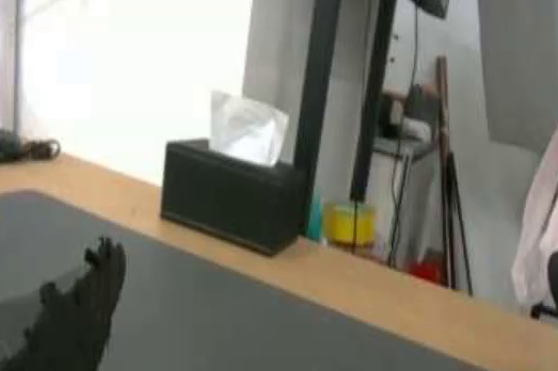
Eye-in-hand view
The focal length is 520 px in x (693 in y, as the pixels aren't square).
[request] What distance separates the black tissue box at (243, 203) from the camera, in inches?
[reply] about 31.3 in
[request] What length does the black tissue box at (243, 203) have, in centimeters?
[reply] about 23.6 cm
